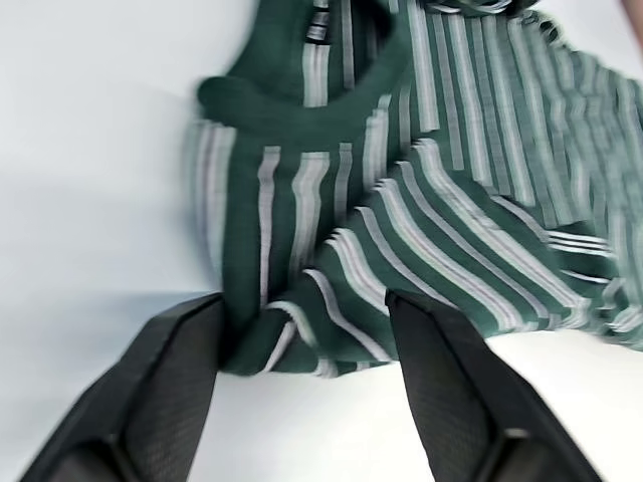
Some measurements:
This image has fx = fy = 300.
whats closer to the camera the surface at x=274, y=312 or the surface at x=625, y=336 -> the surface at x=274, y=312
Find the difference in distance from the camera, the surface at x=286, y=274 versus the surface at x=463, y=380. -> by 5.4cm
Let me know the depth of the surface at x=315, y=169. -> 12.8cm.
